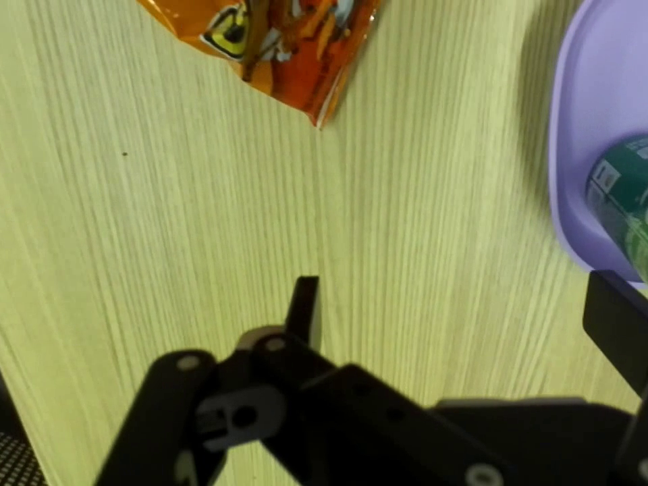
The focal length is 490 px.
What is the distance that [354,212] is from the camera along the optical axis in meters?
0.303

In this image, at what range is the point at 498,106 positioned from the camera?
0.865 feet

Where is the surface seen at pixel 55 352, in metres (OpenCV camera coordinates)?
(-0.199, 0.081, 0.384)

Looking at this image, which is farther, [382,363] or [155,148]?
[382,363]

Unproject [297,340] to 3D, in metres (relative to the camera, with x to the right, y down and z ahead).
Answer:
(-0.006, 0.023, 0.115)

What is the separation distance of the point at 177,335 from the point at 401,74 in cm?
23.7

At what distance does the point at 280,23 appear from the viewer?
8.63 inches

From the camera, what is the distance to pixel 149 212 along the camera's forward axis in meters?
0.321

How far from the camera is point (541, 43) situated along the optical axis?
0.247 meters

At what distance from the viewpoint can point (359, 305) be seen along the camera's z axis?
0.334 metres

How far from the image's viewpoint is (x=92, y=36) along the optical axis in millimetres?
275

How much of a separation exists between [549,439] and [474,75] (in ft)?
0.719

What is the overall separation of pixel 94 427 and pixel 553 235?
1.258 ft

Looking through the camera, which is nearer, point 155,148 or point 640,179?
point 640,179

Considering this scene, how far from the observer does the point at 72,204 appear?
325 millimetres

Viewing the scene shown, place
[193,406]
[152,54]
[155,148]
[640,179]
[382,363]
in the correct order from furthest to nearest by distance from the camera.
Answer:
[382,363] > [155,148] > [152,54] > [640,179] > [193,406]

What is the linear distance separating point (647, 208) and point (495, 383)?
0.622 ft
